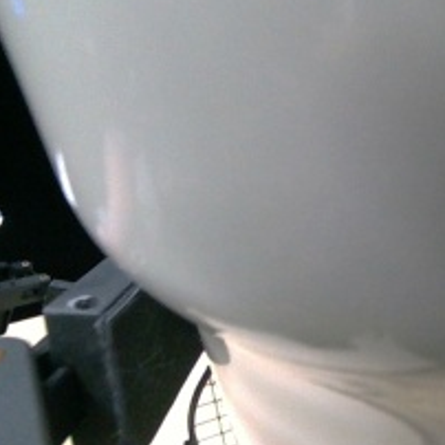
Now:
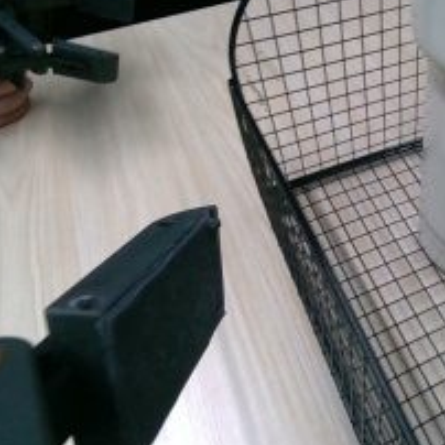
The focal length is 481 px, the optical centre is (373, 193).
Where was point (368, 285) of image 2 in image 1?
out of view
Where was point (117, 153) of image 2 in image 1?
out of view
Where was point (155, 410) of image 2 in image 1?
on the gripper
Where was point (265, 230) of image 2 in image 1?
out of view
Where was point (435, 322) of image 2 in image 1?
out of view
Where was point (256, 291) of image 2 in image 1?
out of view
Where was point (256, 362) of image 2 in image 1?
out of view
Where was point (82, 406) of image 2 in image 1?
on the gripper
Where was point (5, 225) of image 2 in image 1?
out of view
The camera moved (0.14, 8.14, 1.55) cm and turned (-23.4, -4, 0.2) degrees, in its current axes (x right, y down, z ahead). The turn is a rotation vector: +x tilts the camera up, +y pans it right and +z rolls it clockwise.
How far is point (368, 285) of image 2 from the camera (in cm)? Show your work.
In image 1: out of view, so can't triangulate
Estimated depth ≈ 29.0 cm
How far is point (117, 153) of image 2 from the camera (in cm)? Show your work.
In image 1: out of view, so can't triangulate
Estimated depth ≈ 37.2 cm
